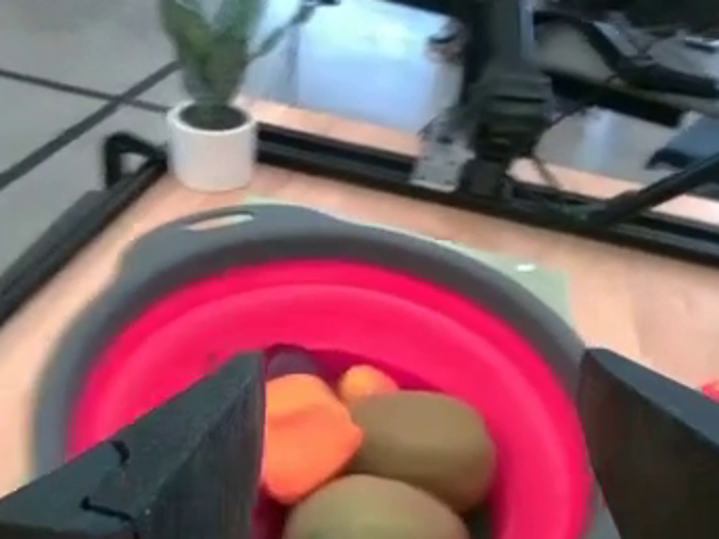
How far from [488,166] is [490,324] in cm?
53.1

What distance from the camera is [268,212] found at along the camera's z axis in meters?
0.319

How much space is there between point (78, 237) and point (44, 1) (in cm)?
389.5

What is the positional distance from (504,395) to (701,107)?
3.046ft

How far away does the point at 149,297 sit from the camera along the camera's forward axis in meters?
0.275

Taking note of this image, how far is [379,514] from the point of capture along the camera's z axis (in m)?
0.211

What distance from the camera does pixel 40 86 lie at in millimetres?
2941

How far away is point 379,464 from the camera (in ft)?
0.817

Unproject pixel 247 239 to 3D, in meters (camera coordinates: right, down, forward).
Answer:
(-0.050, -0.014, 0.303)

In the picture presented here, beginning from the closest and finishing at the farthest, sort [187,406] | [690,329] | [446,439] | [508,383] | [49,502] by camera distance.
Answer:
[49,502], [187,406], [446,439], [508,383], [690,329]

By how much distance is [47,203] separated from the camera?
2.232 meters

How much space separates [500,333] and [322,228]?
93mm

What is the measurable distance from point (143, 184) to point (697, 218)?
0.687 metres

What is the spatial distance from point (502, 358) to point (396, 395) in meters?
0.051

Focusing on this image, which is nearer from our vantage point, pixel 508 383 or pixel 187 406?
pixel 187 406

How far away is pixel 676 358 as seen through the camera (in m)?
0.640

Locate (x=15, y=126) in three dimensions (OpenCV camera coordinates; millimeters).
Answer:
(-1352, -563, 2630)

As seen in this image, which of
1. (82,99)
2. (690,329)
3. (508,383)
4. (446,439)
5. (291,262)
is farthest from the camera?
(82,99)

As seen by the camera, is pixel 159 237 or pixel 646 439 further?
pixel 159 237

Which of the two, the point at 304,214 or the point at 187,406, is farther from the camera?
the point at 304,214

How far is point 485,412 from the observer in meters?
0.291

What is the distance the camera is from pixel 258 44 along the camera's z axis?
2.349ft

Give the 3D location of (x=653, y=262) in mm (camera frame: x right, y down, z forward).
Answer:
(336, -8, 774)
